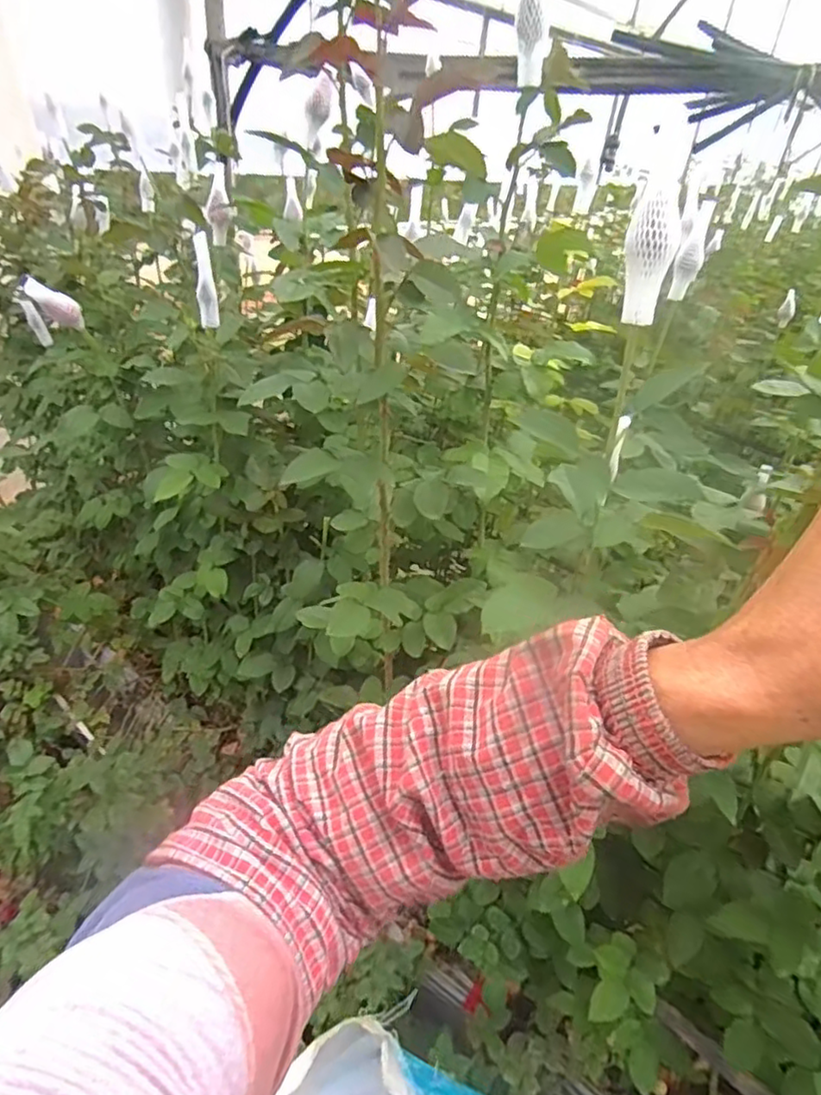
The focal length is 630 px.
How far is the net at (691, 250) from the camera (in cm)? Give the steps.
Opposite edges: (715, 202), (671, 302)
True span ≈ 11.7 cm
Apparent span = √((715 − 671)² + (302 − 202)²) = 109 px
Depth = focal length × true span / apparent span = 630 × 11.7 / 109 = 67.6 cm
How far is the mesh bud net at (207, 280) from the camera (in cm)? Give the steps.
Opposite edges: (198, 231), (211, 328)
True span ≈ 10.2 cm
Apparent span = √((211 − 198)² + (328 − 231)²) = 98 px
Depth = focal length × true span / apparent span = 630 × 10.2 / 98 = 65.6 cm
